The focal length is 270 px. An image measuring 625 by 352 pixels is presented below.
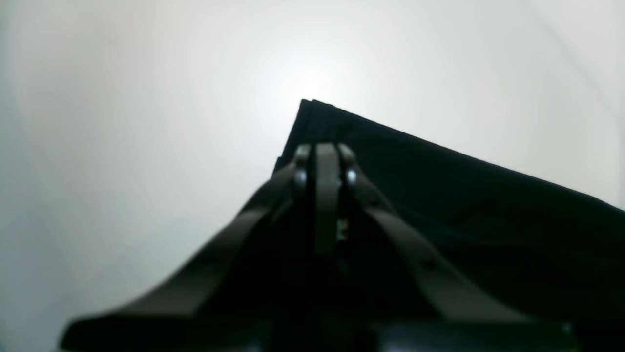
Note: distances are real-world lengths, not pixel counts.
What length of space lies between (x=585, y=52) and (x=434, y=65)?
0.15m

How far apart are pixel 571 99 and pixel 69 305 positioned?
39.6 cm

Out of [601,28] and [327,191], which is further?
[601,28]

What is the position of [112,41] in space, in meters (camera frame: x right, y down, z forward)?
(-0.145, -0.097, 0.185)

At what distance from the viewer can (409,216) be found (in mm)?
184

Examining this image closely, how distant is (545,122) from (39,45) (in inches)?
15.08

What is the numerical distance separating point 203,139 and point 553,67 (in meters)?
0.29

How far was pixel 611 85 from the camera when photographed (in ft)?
0.75

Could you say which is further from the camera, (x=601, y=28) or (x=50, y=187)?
(x=601, y=28)

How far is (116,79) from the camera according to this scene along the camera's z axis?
0.18 m

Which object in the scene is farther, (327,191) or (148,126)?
(148,126)

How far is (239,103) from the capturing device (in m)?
0.19

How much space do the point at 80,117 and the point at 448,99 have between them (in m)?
0.26

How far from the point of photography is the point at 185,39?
0.19 m

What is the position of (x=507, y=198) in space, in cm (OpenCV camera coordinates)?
(14.4, 1.5, 20.0)

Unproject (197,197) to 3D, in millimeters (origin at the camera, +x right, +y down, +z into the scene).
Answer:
(-79, 12, 174)

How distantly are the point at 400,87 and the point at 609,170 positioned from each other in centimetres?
18.8

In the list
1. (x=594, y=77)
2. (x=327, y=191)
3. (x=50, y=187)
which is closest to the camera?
(x=327, y=191)

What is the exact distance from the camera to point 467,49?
0.22m

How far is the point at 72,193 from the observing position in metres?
0.17

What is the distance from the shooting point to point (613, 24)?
0.24 m

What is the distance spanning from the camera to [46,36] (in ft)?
0.59

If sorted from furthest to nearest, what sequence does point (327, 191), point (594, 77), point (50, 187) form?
point (594, 77) → point (50, 187) → point (327, 191)
